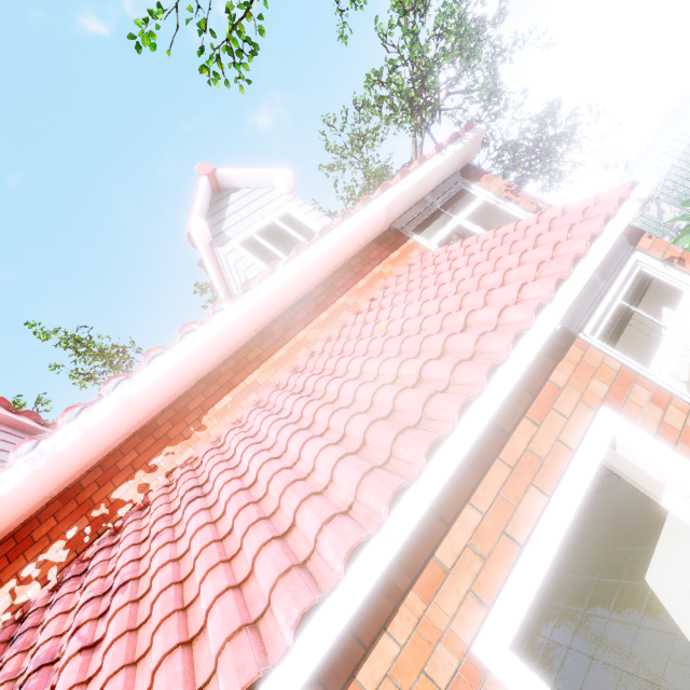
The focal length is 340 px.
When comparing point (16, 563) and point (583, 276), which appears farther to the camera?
point (16, 563)

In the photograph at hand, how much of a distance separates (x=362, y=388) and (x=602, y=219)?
2522 mm

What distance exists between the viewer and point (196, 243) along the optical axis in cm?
607

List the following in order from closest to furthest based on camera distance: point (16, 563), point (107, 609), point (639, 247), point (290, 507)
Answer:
point (290, 507)
point (107, 609)
point (639, 247)
point (16, 563)

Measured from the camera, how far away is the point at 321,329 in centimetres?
523

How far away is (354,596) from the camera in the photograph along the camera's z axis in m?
1.63

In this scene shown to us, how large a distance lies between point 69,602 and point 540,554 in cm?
383

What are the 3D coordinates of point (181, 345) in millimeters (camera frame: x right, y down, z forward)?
(-2040, 7, 4309)

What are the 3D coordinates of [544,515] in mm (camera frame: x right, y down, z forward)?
(1194, 1021, 2061)

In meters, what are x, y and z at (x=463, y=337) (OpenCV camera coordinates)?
(0.92, -0.05, 2.69)

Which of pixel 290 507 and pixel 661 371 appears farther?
pixel 661 371

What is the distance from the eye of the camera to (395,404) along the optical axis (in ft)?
8.35

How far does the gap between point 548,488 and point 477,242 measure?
346 centimetres

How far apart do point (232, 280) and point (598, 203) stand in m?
5.61

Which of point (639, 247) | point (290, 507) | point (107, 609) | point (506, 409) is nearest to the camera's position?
point (290, 507)

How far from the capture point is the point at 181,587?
2.29 m

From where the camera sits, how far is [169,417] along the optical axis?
14.7 ft

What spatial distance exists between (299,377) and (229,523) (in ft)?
6.34

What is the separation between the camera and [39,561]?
3.65 metres

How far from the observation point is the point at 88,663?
219 centimetres

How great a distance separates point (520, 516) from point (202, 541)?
2.15 metres

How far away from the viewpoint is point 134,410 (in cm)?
412

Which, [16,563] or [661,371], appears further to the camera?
[16,563]
